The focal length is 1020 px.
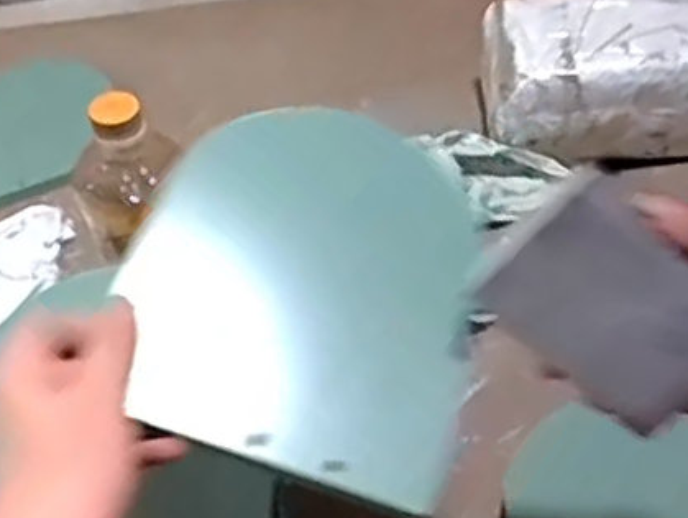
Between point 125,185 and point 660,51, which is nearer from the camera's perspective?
point 125,185

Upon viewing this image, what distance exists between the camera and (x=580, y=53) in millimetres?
748

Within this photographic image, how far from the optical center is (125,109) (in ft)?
2.04

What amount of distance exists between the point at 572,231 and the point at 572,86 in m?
0.39

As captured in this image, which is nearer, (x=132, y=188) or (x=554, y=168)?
(x=132, y=188)

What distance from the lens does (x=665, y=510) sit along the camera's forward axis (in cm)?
58.0

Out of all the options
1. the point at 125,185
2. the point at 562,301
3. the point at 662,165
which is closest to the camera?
the point at 562,301

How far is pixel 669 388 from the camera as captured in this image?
404 mm

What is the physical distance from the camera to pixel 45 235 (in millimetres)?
833

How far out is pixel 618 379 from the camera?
40.7 cm

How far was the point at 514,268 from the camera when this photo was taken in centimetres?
39.6

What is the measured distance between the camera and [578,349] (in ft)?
1.33

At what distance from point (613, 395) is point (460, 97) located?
2.362 feet

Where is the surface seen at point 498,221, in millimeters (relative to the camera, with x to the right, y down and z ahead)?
(120, -29, 792)

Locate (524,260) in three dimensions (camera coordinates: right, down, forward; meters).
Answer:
(0.070, 0.001, 0.394)

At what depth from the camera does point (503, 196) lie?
2.616 ft

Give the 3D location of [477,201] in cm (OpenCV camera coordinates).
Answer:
(10.4, -4.5, 79.2)

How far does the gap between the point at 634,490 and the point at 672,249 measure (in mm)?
245

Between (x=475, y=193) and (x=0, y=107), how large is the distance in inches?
17.02

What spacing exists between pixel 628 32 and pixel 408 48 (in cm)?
33.7

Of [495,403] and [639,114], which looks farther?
[639,114]

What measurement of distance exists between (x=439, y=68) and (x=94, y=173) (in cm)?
52.5

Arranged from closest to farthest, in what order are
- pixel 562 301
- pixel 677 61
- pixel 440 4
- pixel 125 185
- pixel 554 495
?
1. pixel 562 301
2. pixel 554 495
3. pixel 125 185
4. pixel 677 61
5. pixel 440 4
